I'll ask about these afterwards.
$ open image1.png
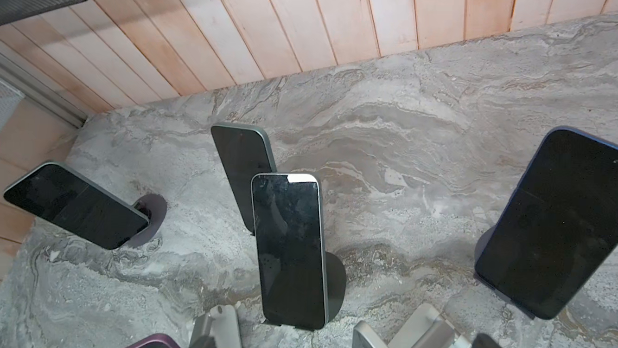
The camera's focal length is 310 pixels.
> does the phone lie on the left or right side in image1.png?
Right.
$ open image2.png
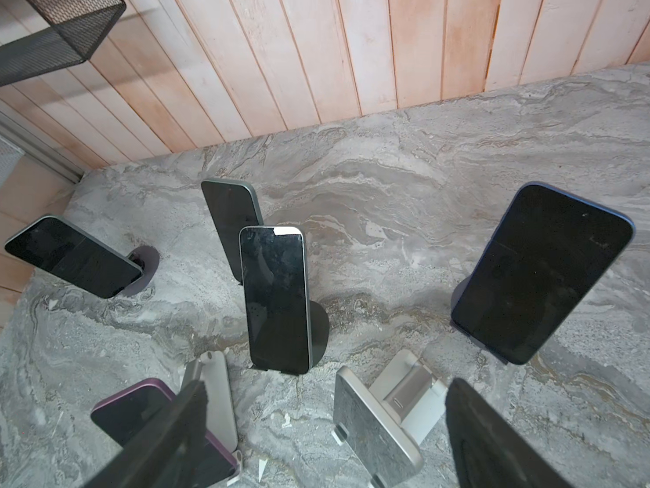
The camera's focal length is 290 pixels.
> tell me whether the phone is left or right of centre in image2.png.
Right.
